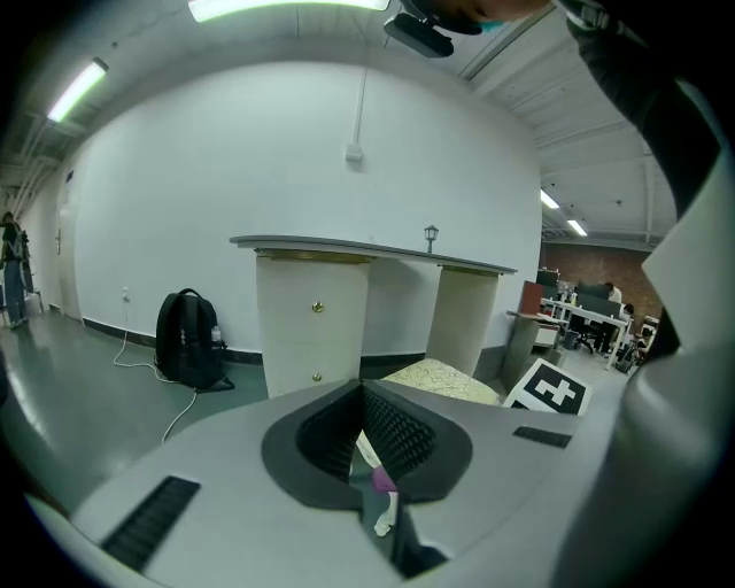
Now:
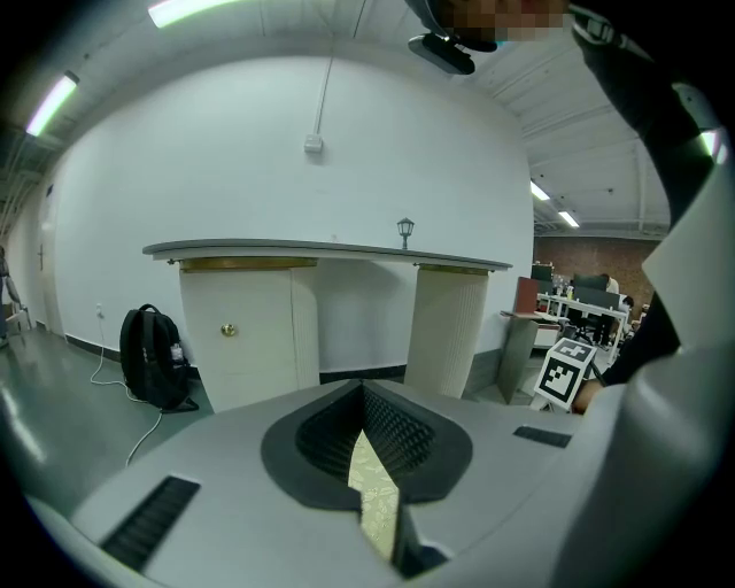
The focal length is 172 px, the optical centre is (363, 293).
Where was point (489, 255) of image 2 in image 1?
[499, 259]
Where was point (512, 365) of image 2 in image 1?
[514, 361]
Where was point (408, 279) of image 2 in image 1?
[431, 278]
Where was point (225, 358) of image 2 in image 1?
[306, 332]
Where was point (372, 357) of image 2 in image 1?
[394, 345]
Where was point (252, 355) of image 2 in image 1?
[328, 329]
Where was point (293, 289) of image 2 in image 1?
[360, 280]
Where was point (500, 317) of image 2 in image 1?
[506, 316]
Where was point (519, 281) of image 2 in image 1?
[525, 285]
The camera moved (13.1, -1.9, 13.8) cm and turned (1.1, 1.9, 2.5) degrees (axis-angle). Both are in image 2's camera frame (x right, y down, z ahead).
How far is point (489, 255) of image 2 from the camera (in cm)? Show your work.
In image 1: (499, 259)
Lens distortion: too large to triangulate
Estimated depth: about 108.3 cm
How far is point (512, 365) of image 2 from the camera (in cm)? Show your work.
In image 1: (514, 361)
Lens distortion: too large to triangulate
Estimated depth: about 112.0 cm
